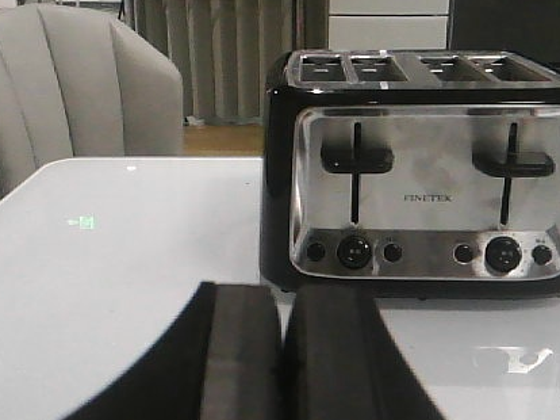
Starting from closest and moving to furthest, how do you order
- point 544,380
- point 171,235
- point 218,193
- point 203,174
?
point 544,380, point 171,235, point 218,193, point 203,174

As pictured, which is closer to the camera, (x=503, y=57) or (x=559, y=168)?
(x=559, y=168)

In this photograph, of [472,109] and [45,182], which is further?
[45,182]

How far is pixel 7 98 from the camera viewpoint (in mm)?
1388

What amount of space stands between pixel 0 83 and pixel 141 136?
0.367 metres

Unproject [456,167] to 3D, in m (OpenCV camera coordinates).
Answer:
(0.134, -0.032, 0.500)

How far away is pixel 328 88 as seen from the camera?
49.4 centimetres

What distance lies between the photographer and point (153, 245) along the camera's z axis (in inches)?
25.72

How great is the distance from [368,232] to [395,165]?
0.188ft

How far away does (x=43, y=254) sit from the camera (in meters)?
0.637

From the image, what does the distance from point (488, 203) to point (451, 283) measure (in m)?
0.069

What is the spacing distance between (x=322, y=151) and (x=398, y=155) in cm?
5.8

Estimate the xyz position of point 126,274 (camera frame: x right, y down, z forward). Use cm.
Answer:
(-13.7, 5.7, 59.7)

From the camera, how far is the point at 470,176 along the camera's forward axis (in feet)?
1.647

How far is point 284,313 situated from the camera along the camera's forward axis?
20.66 inches

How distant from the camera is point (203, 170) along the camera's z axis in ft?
2.893

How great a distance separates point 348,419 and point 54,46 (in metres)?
1.553

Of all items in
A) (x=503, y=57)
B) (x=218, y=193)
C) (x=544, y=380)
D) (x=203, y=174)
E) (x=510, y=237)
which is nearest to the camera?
(x=544, y=380)

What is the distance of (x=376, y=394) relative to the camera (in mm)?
85

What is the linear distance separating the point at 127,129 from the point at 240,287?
5.196ft

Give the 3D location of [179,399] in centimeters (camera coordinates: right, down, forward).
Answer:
(-1.2, 2.3, 8.2)

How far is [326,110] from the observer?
0.486 metres

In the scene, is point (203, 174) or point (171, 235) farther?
point (203, 174)
